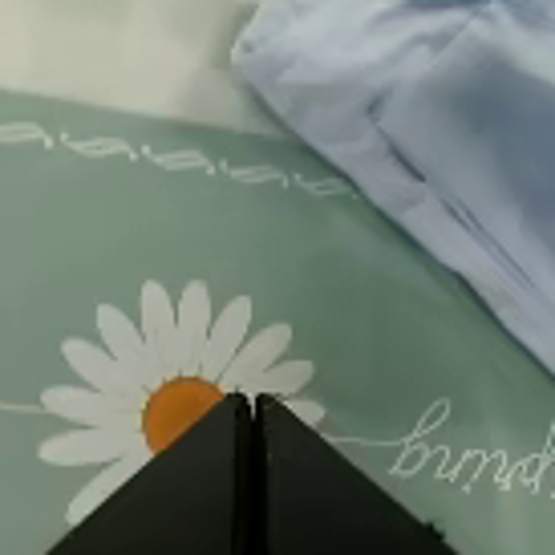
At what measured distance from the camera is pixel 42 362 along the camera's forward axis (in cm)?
37.3

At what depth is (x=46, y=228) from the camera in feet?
1.265

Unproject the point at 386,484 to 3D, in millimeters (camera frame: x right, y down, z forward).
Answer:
(47, 88, 417)

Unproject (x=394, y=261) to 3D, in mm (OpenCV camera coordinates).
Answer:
(53, -7, 439)

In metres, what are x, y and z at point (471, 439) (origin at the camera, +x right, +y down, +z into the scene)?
(0.087, 0.072, 0.435)

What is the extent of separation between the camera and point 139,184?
404 millimetres

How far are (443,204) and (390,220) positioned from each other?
3.0cm

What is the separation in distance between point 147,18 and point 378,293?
0.157m

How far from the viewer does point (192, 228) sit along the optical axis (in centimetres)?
40.7

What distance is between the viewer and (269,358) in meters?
0.407

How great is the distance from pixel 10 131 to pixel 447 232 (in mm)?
200

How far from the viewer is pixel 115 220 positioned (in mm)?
396

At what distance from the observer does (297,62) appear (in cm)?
44.2

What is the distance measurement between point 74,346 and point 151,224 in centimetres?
6.0

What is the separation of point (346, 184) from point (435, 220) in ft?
0.152

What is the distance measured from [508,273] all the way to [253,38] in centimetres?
16.1

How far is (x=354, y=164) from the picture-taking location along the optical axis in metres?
0.442

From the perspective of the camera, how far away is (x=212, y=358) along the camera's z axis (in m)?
0.398
